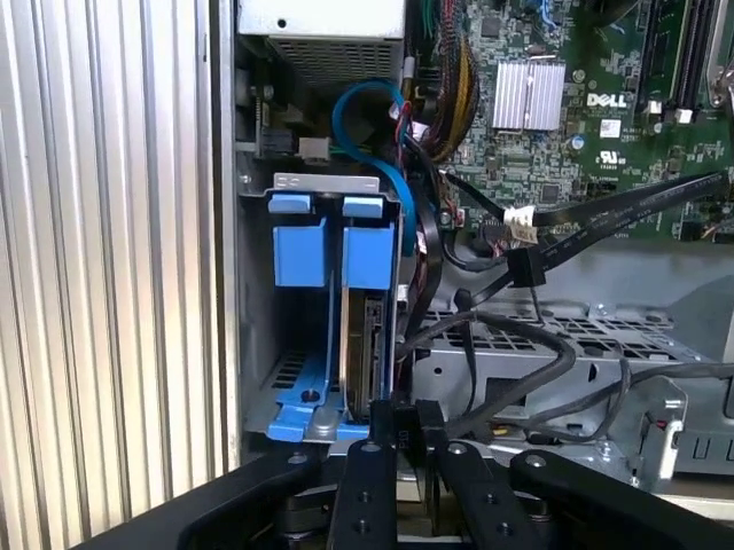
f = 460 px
**Question:** Roughly how far is point (703,389) from point (366,108) in the actual scene?
a: 25 cm
b: 94 cm
c: 48 cm
d: 183 cm
**Answer:** a

**Question:** Let me know the depth of point (366,108).
a: 11 cm
b: 25 cm
c: 16 cm
d: 7 cm
**Answer:** b

**Question:** Point (703,389) and point (512,170): which is further from the camera?
a: point (703,389)
b: point (512,170)
**Answer:** b

**Question:** Say which is more distant from the camera: point (282,360) or point (427,215).
a: point (427,215)
b: point (282,360)
**Answer:** b

**Question:** For this image, is point (658,346) less than 20 cm away from the camera?
a: Yes
b: No
**Answer:** b

